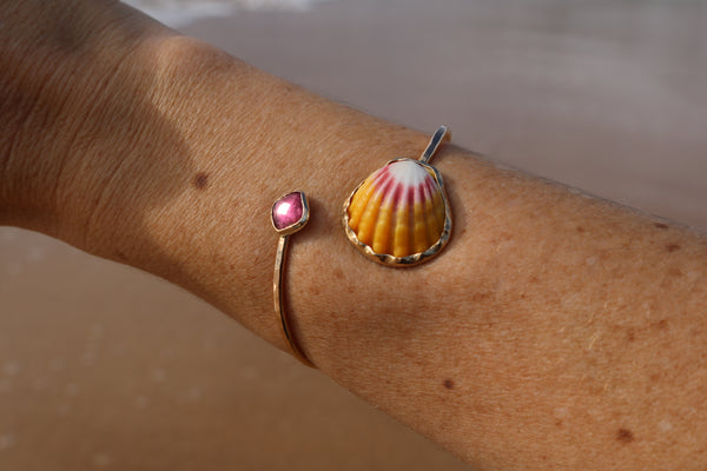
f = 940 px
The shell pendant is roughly 2.0 cm across.
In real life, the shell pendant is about 2.9 cm long.
